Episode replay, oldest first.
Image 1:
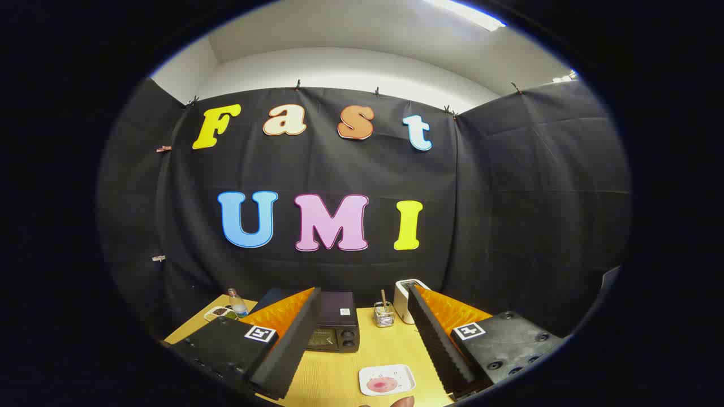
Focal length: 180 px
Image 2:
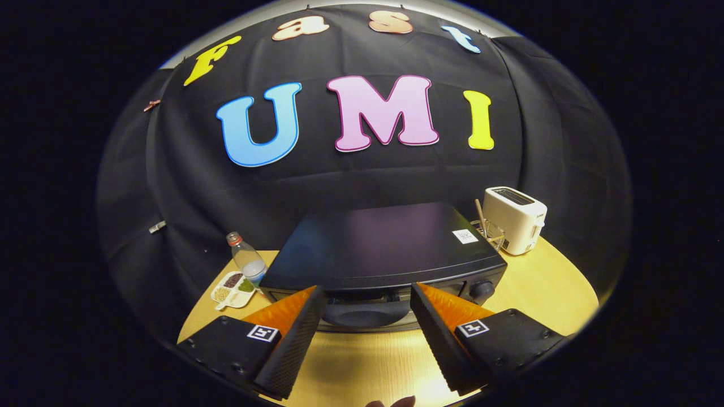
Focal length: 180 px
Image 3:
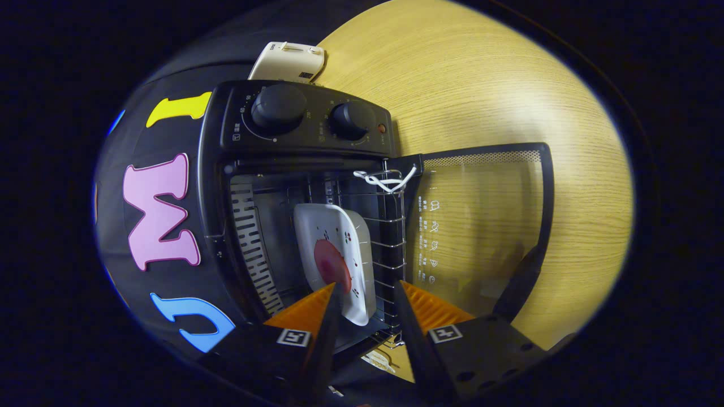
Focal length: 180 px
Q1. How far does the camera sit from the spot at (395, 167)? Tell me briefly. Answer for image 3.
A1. The camera is 17.4 cm from the spot at (395, 167).

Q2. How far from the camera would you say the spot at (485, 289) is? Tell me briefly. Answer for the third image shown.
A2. Roughly 14.1 cm from the viewpoint.

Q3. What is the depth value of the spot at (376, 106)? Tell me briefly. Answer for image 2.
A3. Roughly 50.6 cm.

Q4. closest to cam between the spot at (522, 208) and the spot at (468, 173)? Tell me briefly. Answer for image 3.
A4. The closer one is the spot at (522, 208).

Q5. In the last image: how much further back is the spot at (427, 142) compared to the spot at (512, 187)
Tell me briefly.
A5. Roughly 5.9 cm.

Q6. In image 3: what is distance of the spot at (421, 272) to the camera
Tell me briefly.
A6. Around 19.6 cm.

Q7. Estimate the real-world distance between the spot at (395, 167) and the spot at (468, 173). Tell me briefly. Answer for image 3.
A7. About 7.3 cm.

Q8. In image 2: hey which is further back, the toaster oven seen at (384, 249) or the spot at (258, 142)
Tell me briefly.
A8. The spot at (258, 142), it's more distant.

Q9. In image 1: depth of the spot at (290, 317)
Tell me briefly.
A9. 8.7 cm or so.

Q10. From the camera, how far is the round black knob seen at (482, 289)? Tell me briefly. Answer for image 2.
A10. Somewhere near 17.9 cm.

